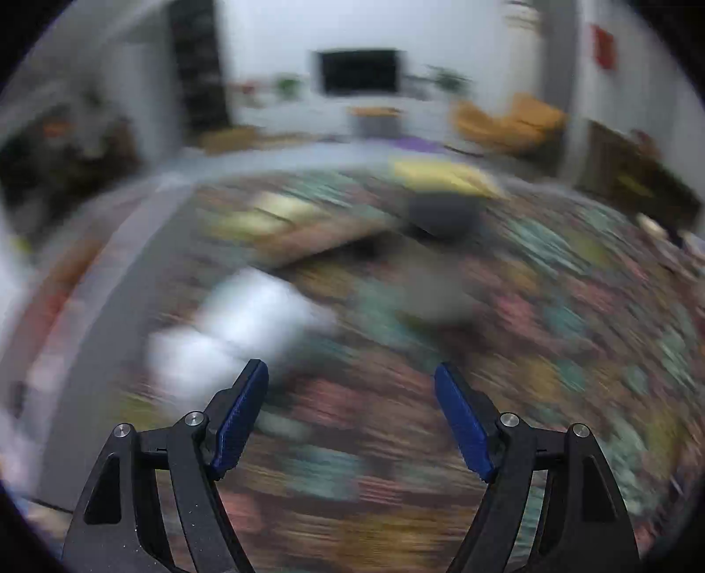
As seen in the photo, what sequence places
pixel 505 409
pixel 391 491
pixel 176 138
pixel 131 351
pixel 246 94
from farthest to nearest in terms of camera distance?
pixel 176 138 → pixel 246 94 → pixel 131 351 → pixel 505 409 → pixel 391 491

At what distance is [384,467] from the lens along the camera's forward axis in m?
0.176

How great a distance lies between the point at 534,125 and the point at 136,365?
2471 mm

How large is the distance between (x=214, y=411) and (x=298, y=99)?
3141 mm

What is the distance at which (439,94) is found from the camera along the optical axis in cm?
213.6

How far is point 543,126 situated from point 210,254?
2.319m

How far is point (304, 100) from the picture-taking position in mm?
2335

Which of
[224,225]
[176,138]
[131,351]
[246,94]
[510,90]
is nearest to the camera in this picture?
[131,351]

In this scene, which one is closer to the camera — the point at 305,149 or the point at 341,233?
the point at 341,233

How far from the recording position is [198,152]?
2.729m

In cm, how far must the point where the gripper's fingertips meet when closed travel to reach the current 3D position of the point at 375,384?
10.9

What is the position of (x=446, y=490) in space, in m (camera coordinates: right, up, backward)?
(0.074, -0.150, -0.156)

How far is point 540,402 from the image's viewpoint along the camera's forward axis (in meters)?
0.192

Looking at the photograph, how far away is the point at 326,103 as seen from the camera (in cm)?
233.5

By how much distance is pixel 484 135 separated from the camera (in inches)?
58.86

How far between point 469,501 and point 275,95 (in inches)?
129.60

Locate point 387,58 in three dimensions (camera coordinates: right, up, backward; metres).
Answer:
(0.393, 2.326, -1.954)

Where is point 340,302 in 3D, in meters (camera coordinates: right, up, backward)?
(-0.008, -0.011, -0.292)

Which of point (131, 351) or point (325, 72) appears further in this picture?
point (325, 72)

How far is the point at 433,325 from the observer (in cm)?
26.4

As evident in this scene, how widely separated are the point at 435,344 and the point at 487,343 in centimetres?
5.5

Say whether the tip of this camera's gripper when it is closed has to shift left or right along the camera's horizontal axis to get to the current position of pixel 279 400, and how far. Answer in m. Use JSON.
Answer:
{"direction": "left", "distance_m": 0.062}

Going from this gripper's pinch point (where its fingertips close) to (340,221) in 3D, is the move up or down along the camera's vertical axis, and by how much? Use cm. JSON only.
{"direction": "up", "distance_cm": 12.4}

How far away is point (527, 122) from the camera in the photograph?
4.928 ft

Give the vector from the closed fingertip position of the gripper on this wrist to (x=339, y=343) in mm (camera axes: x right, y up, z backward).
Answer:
(-10, -12, -128)

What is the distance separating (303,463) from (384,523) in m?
0.079

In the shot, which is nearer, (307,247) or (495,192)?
(307,247)
